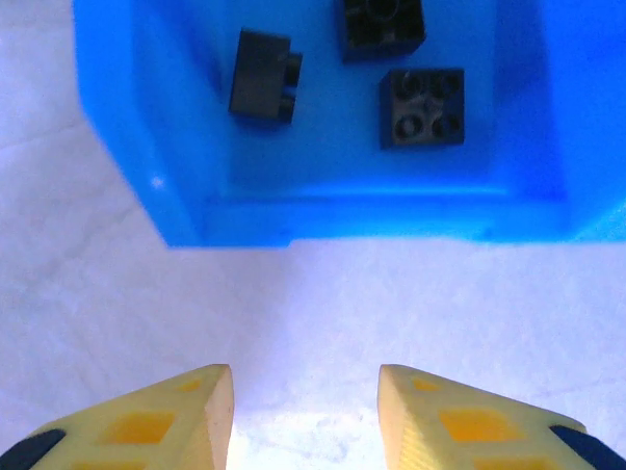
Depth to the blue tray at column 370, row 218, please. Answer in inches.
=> 5.6in.
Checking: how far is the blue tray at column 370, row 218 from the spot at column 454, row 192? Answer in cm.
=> 7.2cm.
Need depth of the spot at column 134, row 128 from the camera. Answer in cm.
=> 8.5cm.
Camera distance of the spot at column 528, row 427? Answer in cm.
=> 6.3cm.
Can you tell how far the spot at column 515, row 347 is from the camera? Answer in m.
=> 0.210m.
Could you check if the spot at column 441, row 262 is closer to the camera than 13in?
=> Yes.
